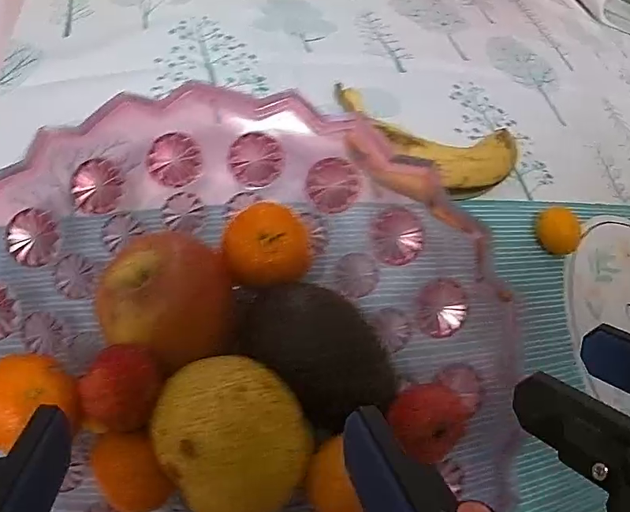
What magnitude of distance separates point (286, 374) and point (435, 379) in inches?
3.03

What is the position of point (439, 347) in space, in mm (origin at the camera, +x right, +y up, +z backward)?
(62, -43, -230)

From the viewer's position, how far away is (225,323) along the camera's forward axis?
206 mm

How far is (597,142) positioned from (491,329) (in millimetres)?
325

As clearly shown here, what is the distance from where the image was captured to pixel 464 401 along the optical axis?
210 mm

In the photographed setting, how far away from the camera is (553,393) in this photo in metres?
0.12

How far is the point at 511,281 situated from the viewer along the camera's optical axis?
309 mm

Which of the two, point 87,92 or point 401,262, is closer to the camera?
point 401,262

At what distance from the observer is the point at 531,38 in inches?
19.44

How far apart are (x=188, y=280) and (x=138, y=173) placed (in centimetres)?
8.0

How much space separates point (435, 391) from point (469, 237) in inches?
3.11

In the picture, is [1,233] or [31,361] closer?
[31,361]

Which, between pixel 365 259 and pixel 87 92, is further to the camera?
pixel 87 92

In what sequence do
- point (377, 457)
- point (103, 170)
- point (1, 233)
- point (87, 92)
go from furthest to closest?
point (87, 92)
point (103, 170)
point (1, 233)
point (377, 457)

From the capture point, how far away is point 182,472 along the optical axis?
0.15 m

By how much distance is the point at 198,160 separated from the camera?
252 mm

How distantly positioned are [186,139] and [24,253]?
104 millimetres

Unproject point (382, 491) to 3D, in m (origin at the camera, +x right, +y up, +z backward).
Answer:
(0.016, -0.047, -0.091)

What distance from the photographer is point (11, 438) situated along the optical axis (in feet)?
0.49

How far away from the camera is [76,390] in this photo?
0.554 ft

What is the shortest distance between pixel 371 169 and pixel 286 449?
148mm

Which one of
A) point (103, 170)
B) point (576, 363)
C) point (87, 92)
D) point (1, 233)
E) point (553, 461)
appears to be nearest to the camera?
point (1, 233)

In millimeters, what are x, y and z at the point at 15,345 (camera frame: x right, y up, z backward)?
(-138, -41, -192)
